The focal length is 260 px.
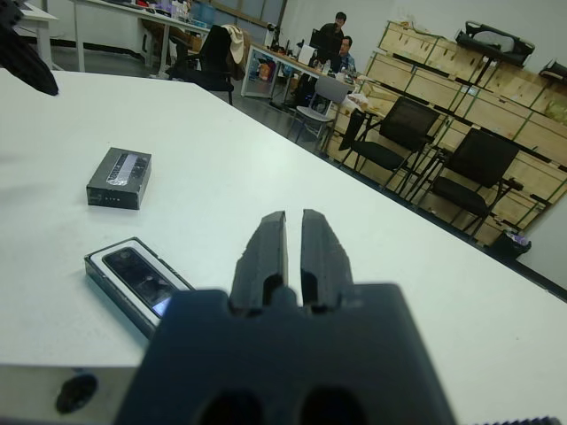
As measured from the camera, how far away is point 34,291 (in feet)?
0.692

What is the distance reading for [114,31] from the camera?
3.344m

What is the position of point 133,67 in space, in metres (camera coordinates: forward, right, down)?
(3.314, -2.028, -2.031)

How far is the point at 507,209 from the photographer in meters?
2.274

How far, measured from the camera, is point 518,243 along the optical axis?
2124 mm

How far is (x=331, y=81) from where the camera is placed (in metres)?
2.739

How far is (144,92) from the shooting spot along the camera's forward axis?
0.670 m

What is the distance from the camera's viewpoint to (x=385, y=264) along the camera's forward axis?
16.26 inches

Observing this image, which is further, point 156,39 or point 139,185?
point 156,39

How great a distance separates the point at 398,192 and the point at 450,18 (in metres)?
1.705

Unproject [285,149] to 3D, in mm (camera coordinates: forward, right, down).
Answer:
(683, -18, -203)

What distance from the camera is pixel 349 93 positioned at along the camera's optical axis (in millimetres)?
2782

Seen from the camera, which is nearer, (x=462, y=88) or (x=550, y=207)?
(x=550, y=207)

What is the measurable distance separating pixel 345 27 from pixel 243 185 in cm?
404.3

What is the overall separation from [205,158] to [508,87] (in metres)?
2.747

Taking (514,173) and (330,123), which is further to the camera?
(330,123)

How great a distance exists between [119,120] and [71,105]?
3.47 inches
